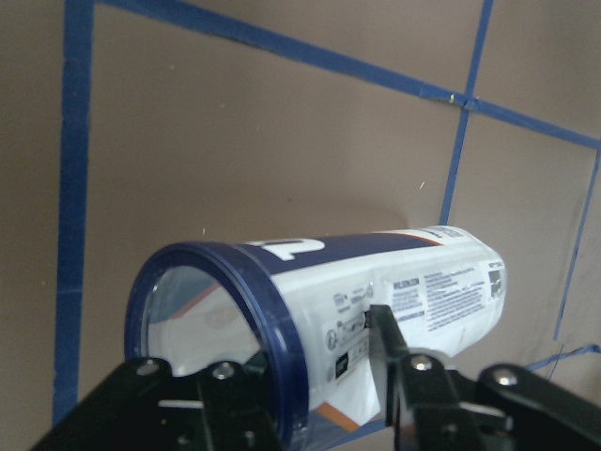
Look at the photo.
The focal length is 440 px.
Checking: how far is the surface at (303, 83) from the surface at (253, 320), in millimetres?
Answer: About 145 mm.
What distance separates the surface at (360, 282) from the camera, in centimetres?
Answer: The depth is 15.3 cm.
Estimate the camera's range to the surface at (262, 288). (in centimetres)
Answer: 12.4 cm or so.
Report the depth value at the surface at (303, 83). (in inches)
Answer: 8.9 in from the camera.
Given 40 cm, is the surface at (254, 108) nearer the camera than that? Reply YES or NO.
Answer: YES
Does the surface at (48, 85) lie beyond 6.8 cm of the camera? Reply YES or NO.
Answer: YES
